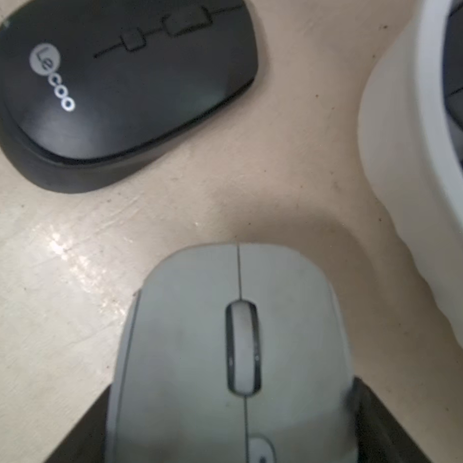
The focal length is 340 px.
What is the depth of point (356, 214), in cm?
14.0
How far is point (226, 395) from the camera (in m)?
0.078
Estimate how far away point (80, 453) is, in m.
0.069
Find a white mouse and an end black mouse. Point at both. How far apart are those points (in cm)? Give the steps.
White mouse: at (231, 436), depth ≈ 7.5 cm
End black mouse: at (116, 61), depth ≈ 10.5 cm
Offset in the image plane ≈ 9.8 cm
Depth offset = 10.5 - 7.5 = 3.0 cm
Distance = √(offset in the image plane² + depth offset²) = √(9.8² + 3.0²) = 10.2 cm
